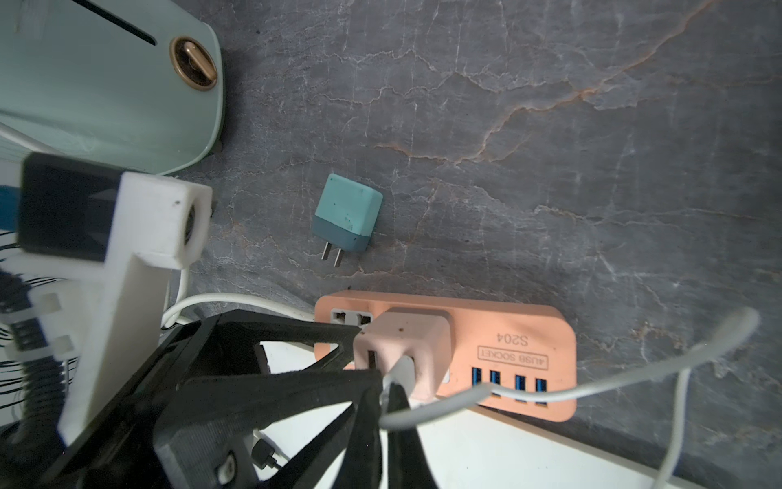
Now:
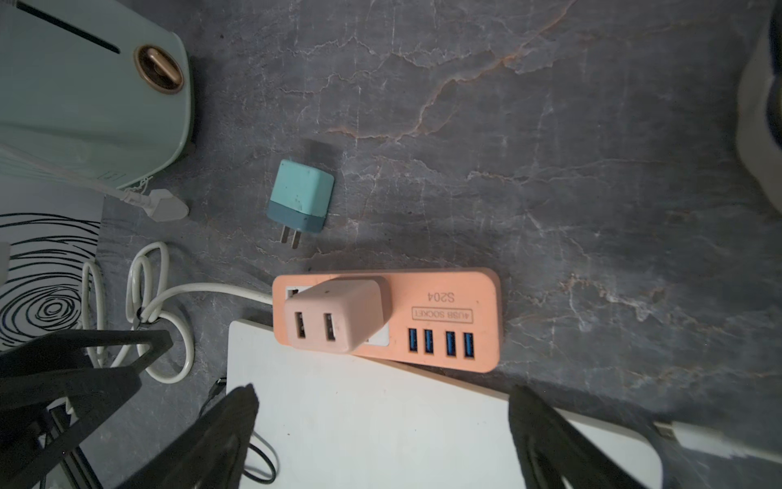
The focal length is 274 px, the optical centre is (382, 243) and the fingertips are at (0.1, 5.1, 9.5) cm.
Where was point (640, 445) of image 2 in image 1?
out of view
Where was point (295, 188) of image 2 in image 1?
[344, 205]
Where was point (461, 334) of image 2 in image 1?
[533, 379]
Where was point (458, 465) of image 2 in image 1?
out of view
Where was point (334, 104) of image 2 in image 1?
[386, 118]
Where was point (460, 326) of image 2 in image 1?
[532, 371]
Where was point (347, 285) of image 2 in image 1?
[419, 323]
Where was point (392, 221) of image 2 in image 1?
[446, 248]
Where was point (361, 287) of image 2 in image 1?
[436, 326]
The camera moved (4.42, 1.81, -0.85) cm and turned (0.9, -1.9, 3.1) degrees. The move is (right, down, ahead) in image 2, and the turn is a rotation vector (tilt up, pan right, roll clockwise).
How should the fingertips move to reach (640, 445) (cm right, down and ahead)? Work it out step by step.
Match in image 1: out of view, so can't triangulate
Estimated depth: about 12.6 cm
Right of the camera: about 11.9 cm
Down from the camera: about 8.7 cm
From the fingertips = (right, down, depth) - fingertips = (11.9, 8.7, 12.6) - (0.1, 5.1, 9.5) = (11.8, 3.6, 3.1) cm
Between the fingers? no
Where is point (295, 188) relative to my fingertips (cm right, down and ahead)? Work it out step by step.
Match in image 1: (344, 205)
Lens distortion: small
Corrected for the turn = (344, 205) rotated by (-0.9, 1.9, -3.1) degrees = (351, 211)
Shift in x = 351 - 295 = 56 px
Pixels from centre = 351 - 382 = -31 px
Depth = (focal length * move right - pixels from centre * move ahead) / shift = (274 * 4.42 - (-31) * (-0.85)) / 56 = (1211.08 - 26.35) / 56 = 1184.73 / 56 = 21.2 cm
Right of the camera: about -6.8 cm
Down from the camera: about -4.0 cm
From the fingertips = (right, down, depth) - fingertips = (-6.8, -4.0, 21.2) - (0.1, 5.1, 9.5) = (-6.9, -9.1, 11.7) cm
Between the fingers? no
